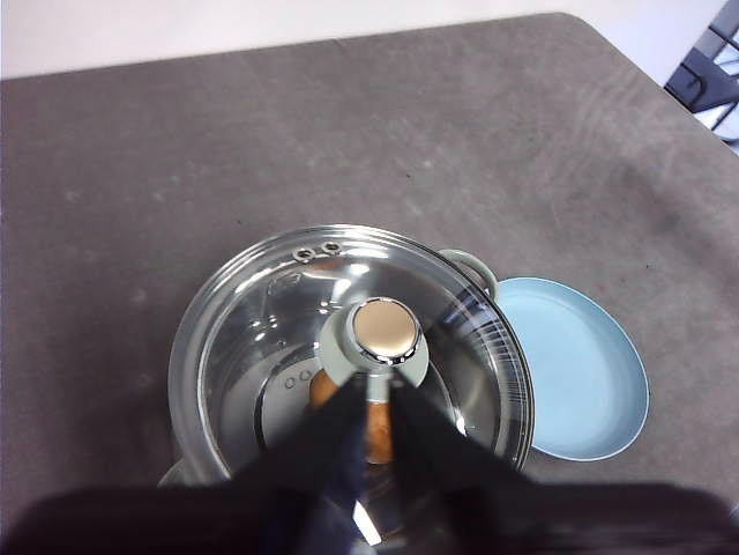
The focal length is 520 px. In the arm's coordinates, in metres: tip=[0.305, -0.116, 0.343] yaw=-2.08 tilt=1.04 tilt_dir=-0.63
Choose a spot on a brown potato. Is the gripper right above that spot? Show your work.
Brown potato: at (380, 431)
Where the gripper would land: below the image
Offset right in the image: about 0.040 m
Offset up in the image: about 0.069 m
Image right, in the arm's axes = (cos(yaw), sin(yaw)) = (cos(-2.08), sin(-2.08)) = (-0.487, -0.873)
Image up, in the arm's axes = (-sin(yaw), cos(yaw)) = (0.873, -0.487)
Move = offset right * image right + offset up * image up = 0.040 * (-0.487, -0.873) + 0.069 * (0.873, -0.487) = (0.041, -0.069) m
New position = tip + move = (0.305, -0.116) + (0.041, -0.069) = (0.346, -0.185) m
Distance to move = sqrt(0.041^2 + (-0.069)^2) = 0.080 m
Lined up (within 0.02 m)? 0.080 >= 0.02, so no
